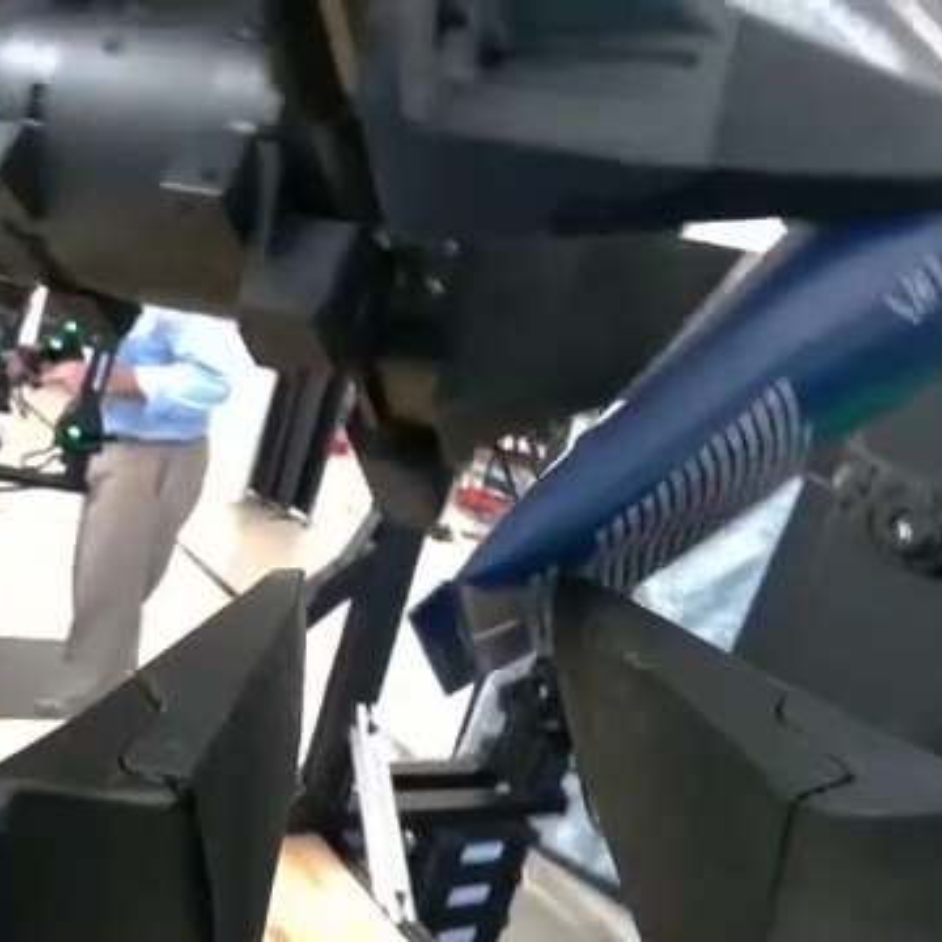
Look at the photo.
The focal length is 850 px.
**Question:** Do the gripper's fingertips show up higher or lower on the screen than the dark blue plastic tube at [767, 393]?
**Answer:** Lower

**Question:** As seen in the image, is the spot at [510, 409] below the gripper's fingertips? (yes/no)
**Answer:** No

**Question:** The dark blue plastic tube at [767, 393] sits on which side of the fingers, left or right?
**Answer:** Right

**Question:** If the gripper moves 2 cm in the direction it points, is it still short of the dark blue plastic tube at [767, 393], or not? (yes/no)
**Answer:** No

